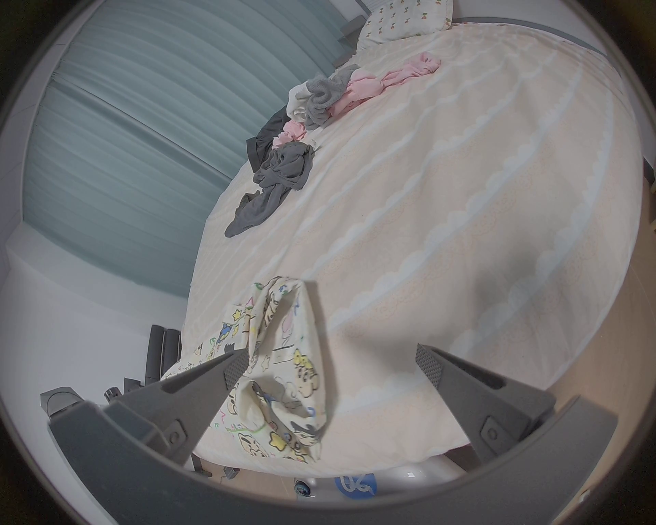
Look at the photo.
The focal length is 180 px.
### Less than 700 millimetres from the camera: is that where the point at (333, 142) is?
Yes

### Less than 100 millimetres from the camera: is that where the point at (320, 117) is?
No

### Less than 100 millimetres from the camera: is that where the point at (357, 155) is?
No

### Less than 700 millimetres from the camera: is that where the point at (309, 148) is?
Yes

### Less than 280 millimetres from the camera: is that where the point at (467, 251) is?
Yes

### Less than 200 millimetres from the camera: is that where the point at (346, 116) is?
No

